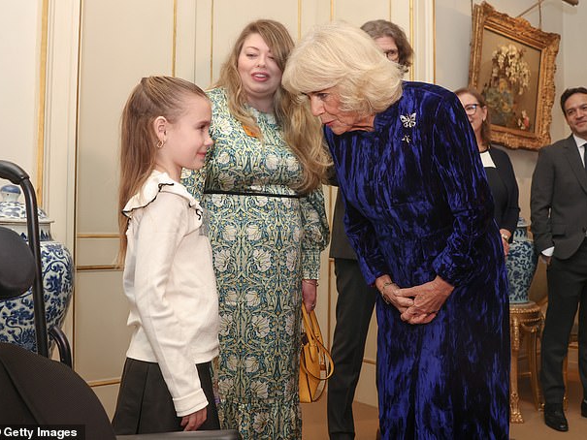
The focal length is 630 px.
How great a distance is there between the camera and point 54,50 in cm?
300

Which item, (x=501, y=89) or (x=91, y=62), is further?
(x=501, y=89)

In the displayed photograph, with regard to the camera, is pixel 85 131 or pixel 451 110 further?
pixel 85 131

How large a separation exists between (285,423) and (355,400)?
197 cm

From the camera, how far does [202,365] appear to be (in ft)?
5.26

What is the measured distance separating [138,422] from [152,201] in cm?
55

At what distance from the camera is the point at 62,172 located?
120 inches

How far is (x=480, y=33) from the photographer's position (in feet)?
15.0

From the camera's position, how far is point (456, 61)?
14.8 ft

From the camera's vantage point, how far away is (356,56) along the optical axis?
1774 millimetres

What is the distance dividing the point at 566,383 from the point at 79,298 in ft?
11.0

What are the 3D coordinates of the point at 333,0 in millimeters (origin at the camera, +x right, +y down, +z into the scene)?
(286, -1578, 4495)

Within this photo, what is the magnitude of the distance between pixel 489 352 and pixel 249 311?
939 millimetres

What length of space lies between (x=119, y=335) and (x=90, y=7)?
174cm

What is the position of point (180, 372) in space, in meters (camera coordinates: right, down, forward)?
(-0.27, 0.36, 1.49)

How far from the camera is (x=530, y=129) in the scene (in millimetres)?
5304

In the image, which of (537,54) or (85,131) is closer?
(85,131)

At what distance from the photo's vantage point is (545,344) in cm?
405

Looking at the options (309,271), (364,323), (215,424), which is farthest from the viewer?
(364,323)

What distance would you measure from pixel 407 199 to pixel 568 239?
269 cm

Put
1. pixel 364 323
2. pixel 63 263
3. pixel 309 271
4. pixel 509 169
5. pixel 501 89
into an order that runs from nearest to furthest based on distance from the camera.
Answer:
pixel 63 263, pixel 309 271, pixel 364 323, pixel 509 169, pixel 501 89

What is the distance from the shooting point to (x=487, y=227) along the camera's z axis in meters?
1.81

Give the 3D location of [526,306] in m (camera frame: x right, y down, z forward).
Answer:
(1.55, 0.58, 4.16)
